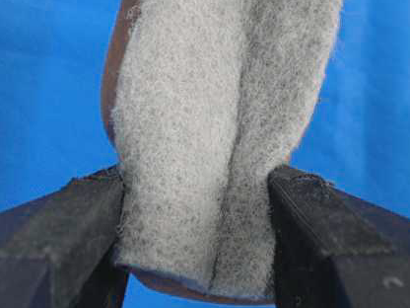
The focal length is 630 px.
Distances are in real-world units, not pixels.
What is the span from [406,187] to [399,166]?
0.011 metres

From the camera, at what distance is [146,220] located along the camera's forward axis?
121 mm

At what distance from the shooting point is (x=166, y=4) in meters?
0.123

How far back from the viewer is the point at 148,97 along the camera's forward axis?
0.122 metres

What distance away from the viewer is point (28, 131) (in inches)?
10.60

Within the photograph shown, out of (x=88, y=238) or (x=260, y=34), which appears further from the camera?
(x=260, y=34)

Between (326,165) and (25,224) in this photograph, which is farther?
(326,165)

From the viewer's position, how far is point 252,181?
5.04 inches

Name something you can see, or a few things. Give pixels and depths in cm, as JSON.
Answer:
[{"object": "sponge", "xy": [224, 83], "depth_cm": 12.8}]

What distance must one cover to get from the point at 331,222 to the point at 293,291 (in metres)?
0.017

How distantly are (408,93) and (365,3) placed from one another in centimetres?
5.1

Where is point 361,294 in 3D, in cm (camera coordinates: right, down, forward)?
(2.1, 1.9, 8.5)

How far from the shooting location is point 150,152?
122 millimetres

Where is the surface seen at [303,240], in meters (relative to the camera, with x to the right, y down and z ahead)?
(0.017, 0.015, 0.109)

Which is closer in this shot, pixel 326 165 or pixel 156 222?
pixel 156 222

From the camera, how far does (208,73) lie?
0.126 metres

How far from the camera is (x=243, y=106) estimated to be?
13.0 cm

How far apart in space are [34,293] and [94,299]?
0.156 feet
